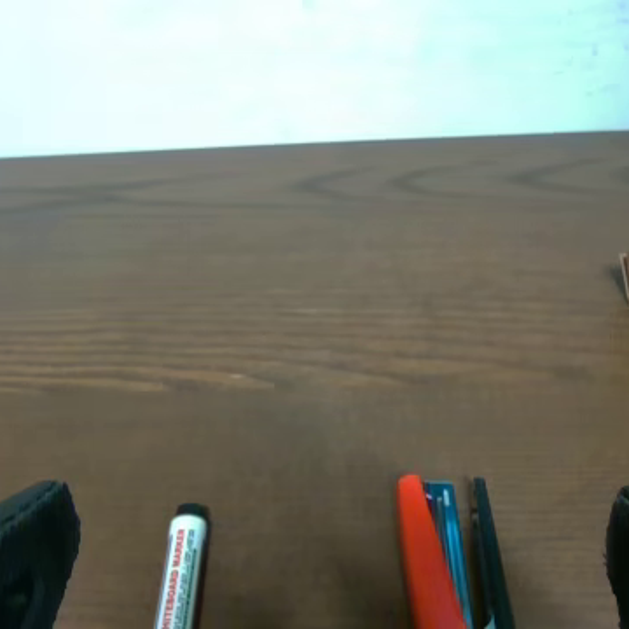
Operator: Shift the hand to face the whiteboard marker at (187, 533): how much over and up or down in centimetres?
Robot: left 6.3 centimeters, down 11.9 centimeters
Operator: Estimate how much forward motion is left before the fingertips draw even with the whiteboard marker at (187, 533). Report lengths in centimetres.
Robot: 10.6 centimeters
